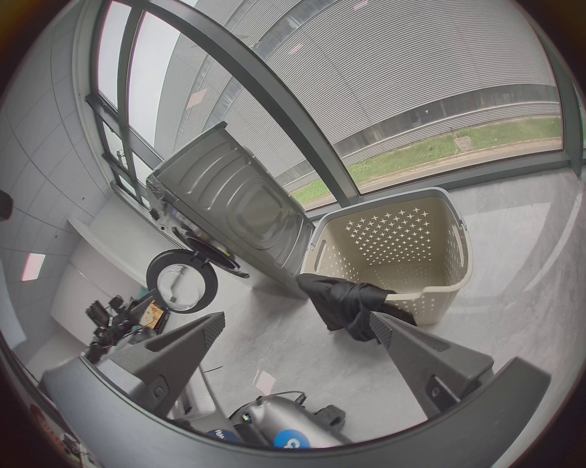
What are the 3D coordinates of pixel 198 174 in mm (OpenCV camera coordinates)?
(-320, -203, 470)

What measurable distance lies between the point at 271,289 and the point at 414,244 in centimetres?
70.1

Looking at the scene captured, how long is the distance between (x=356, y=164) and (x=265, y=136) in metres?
0.528

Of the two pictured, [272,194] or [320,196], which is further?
[320,196]

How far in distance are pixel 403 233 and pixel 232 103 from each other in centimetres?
101.0

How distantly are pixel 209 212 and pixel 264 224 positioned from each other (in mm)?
223

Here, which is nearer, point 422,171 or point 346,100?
point 346,100

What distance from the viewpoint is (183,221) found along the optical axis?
1.544ft

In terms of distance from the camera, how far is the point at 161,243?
3245 mm

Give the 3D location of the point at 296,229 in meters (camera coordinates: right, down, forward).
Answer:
(0.017, -0.019, 0.763)

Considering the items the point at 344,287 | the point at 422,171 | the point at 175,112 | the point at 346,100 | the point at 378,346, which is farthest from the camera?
the point at 175,112

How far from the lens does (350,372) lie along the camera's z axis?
43.0cm

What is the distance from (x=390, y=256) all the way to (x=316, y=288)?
373 mm

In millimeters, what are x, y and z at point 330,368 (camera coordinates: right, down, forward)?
(143, 516, 482)

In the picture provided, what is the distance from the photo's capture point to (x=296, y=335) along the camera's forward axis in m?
0.678

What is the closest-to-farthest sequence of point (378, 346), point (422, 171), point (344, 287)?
point (344, 287), point (378, 346), point (422, 171)

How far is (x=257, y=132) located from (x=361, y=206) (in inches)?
29.22

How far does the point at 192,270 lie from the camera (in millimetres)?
840

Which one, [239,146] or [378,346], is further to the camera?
[239,146]

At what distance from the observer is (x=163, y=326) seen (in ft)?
7.591

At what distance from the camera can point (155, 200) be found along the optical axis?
0.407 meters

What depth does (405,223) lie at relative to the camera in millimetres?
403

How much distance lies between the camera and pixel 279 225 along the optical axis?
689 mm
